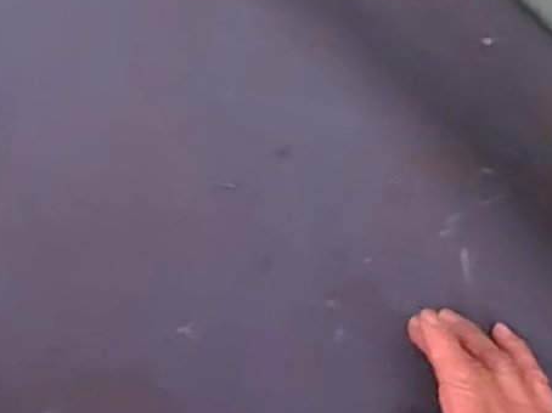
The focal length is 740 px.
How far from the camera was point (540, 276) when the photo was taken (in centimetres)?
45.9

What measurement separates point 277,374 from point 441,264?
123mm

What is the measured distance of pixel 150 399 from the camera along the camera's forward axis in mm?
412

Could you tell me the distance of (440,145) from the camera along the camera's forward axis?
50.2 centimetres

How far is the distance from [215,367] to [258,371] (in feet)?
0.080

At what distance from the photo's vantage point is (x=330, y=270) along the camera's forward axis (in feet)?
1.494

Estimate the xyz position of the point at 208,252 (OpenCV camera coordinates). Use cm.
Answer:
(-4.2, 2.8, 46.0)

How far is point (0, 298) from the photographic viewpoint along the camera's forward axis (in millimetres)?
424

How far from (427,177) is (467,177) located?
0.087ft

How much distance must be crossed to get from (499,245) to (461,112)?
101mm

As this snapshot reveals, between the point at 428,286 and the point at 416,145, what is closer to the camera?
the point at 428,286

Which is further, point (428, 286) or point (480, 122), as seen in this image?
point (480, 122)

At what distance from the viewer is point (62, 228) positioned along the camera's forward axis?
1.496ft

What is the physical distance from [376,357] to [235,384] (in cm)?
8.2

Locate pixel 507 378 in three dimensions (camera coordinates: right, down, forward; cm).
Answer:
(12.3, 9.2, 39.9)

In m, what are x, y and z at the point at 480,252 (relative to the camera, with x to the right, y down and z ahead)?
(0.127, 0.028, 0.465)

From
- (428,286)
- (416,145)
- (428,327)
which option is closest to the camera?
(428,327)

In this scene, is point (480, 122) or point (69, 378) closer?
point (69, 378)

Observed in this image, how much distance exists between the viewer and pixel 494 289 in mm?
452

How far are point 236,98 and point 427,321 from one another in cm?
20.9

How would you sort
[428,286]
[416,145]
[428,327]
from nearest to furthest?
[428,327] → [428,286] → [416,145]

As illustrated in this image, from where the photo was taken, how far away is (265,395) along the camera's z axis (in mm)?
418

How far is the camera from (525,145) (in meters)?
0.500
